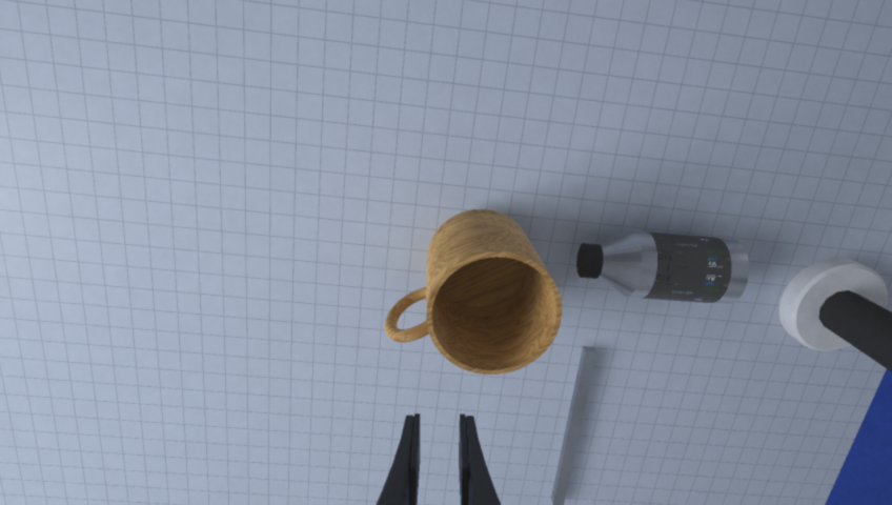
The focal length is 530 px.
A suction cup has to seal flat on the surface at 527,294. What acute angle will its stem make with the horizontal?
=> Approx. 1°.
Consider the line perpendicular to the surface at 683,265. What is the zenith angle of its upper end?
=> Approx. 23°.
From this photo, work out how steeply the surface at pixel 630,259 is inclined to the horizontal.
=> Approx. 41°.
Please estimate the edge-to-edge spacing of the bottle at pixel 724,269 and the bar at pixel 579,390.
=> Approx. 72 mm.
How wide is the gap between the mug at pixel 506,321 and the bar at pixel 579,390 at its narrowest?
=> Approx. 91 mm.
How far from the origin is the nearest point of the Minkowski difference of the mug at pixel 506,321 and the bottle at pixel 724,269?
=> Approx. 37 mm.
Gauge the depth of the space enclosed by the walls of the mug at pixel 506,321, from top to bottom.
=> Approx. 107 mm.
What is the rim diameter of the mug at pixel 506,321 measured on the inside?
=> Approx. 89 mm.
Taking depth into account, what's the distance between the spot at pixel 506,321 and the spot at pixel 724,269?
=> Approx. 183 mm.
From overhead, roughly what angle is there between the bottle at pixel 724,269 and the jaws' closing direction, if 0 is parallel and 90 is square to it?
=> Approx. 5°.
